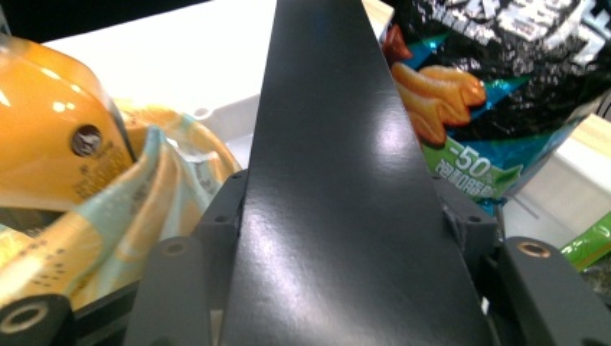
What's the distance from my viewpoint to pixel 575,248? 15 cm
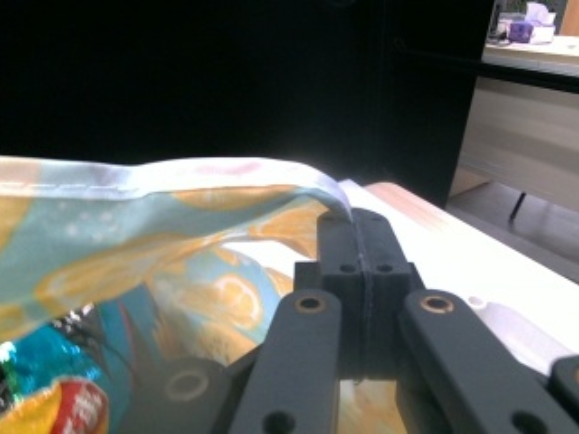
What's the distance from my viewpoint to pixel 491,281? 37 cm
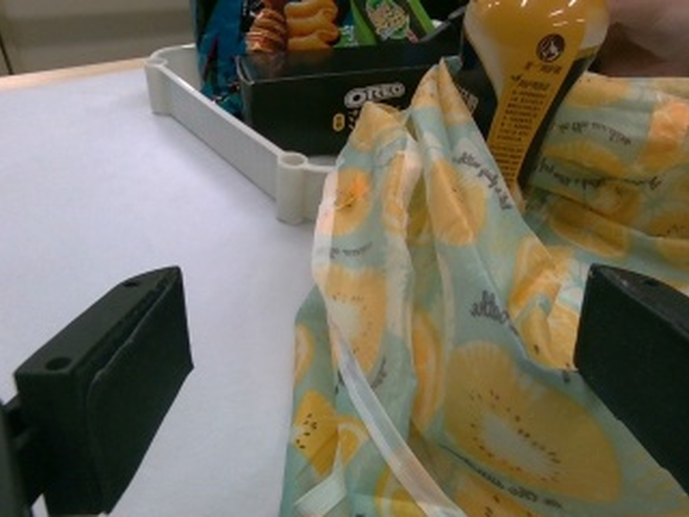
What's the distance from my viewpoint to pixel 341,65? 30 cm
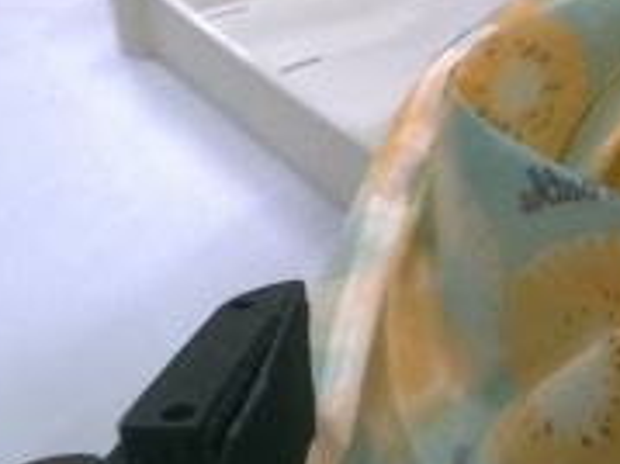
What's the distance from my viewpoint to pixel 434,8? 38 cm
